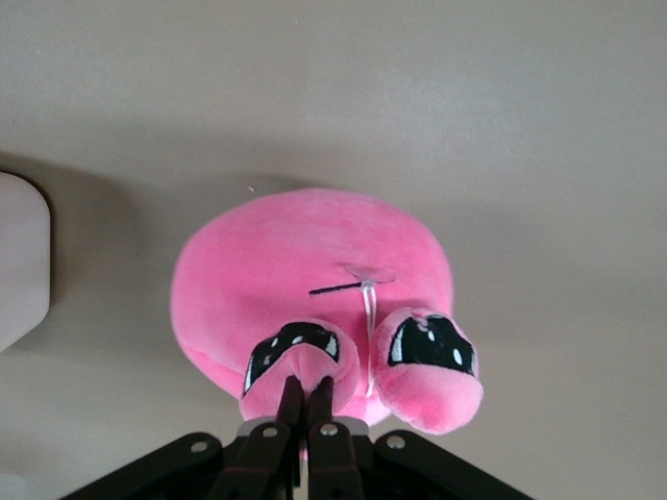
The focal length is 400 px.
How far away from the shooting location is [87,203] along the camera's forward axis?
45.9 cm

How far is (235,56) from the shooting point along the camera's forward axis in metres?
0.405

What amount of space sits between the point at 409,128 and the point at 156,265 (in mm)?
328

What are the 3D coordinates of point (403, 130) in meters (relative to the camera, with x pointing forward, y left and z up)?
(0.417, -0.070, 0.125)

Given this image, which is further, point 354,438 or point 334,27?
point 334,27

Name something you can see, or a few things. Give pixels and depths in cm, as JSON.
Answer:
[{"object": "box", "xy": [21, 261], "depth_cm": 39.3}]

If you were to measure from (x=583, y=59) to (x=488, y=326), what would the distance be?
296 millimetres

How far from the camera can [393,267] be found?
8.92 inches

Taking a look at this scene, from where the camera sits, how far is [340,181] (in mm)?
437

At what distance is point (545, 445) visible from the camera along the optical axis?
52.3cm

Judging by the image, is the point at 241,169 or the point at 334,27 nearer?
the point at 334,27

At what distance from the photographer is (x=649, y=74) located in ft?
1.278

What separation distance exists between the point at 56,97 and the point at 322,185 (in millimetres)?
299

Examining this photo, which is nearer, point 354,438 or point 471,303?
point 354,438

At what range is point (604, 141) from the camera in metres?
0.409

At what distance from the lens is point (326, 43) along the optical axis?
39.7 centimetres

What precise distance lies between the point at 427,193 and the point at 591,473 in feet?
1.452

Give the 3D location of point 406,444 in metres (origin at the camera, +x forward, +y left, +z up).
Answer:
(0.107, -0.019, -0.052)
